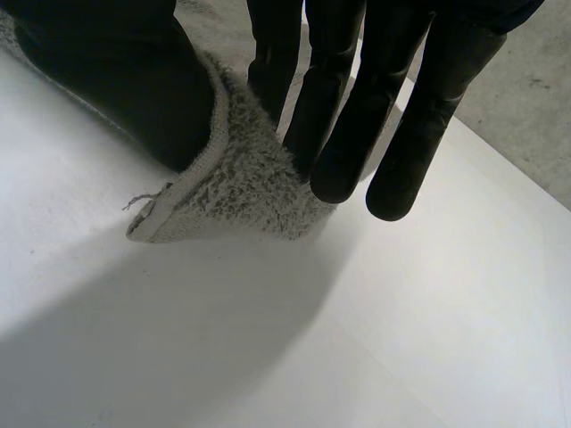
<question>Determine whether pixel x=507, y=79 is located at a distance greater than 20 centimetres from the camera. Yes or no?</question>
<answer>Yes</answer>
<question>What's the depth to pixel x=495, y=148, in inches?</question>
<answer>~23.1 inches</answer>
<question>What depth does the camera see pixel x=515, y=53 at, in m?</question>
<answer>~0.526 metres</answer>
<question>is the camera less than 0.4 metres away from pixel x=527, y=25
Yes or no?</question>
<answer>No</answer>
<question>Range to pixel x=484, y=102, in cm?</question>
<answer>~57.3 centimetres</answer>
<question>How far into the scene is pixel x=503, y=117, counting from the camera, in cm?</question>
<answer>~56.7 centimetres</answer>
